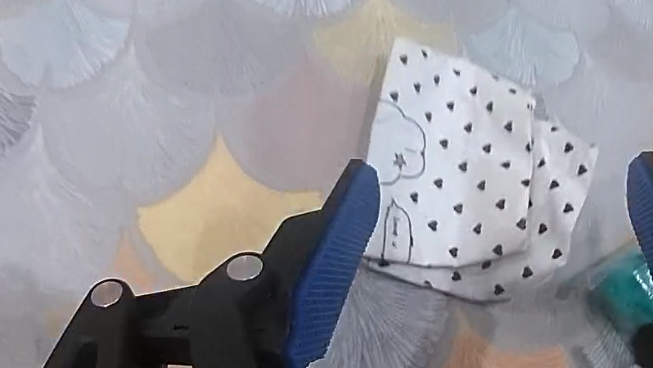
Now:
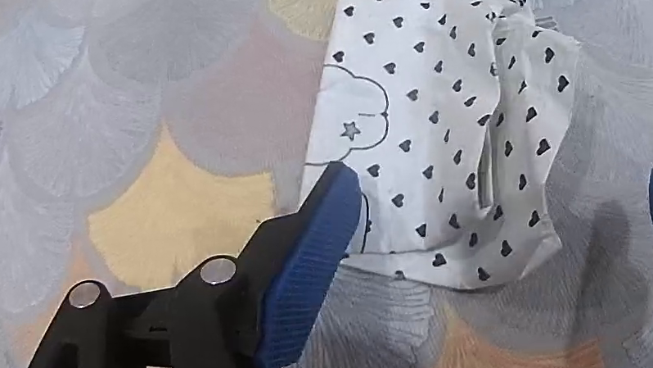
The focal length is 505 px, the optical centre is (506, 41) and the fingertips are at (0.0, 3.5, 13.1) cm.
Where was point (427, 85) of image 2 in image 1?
[457, 139]
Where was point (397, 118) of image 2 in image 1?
[432, 159]
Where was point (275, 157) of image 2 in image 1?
[323, 178]
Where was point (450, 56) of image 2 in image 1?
[482, 122]
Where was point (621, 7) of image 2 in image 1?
[593, 93]
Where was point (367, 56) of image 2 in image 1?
[414, 102]
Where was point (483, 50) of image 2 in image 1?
[518, 128]
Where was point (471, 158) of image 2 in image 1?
[514, 207]
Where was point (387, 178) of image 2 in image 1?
[424, 205]
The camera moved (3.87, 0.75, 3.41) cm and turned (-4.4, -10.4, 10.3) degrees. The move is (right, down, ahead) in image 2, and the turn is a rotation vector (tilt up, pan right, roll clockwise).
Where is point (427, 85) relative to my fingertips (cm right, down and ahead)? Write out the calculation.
Match in image 1: (457, 139)
Lens distortion: small
With the camera's turn undone = (457, 139) rotated by (4.4, 10.4, -10.3) degrees = (563, 98)
Shift in x = 563 - 427 = 136 px
Pixels from centre = 563 - 506 = 57 px
Depth = (focal length * move right - pixels from centre * move ahead) / shift = (505 * 3.87 - 57 * 3.41) / 136 = (1954.35 - 194.37) / 136 = 1759.98 / 136 = 12.9 cm
Right of the camera = (x - centre x) * depth / focal length = (427 - 506) * 12.9 / 505 = -2.0 cm
Down from the camera = (y - centre y) * depth / focal length = (85 - 41) * 12.9 / 505 = 1.1 cm
From the fingertips = (right, down, depth) - fingertips = (-2.0, 1.1, 12.9) - (0.0, 3.5, 13.1) = (-2.0, -2.4, -0.2) cm
Between the fingers? no
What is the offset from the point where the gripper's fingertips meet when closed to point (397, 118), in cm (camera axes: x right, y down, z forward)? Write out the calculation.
Match in image 1: (432, 159)
Lens distortion: small
With the camera's turn undone = (432, 159) rotated by (4.4, 10.4, -10.3) degrees = (542, 121)
Shift in x = 542 - 397 = 145 px
Pixels from centre = 542 - 506 = 36 px
Depth = (focal length * move right - pixels from centre * move ahead) / shift = (505 * 3.87 - 36 * 3.41) / 145 = (1954.35 - 122.76) / 145 = 1831.59 / 145 = 12.6 cm
Right of the camera = (x - centre x) * depth / focal length = (397 - 506) * 12.6 / 505 = -2.7 cm
Down from the camera = (y - centre y) * depth / focal length = (118 - 41) * 12.6 / 505 = 1.9 cm
From the fingertips = (right, down, depth) - fingertips = (-2.7, 1.9, 12.6) - (0.0, 3.5, 13.1) = (-2.7, -1.6, -0.5) cm
Between the fingers? maybe
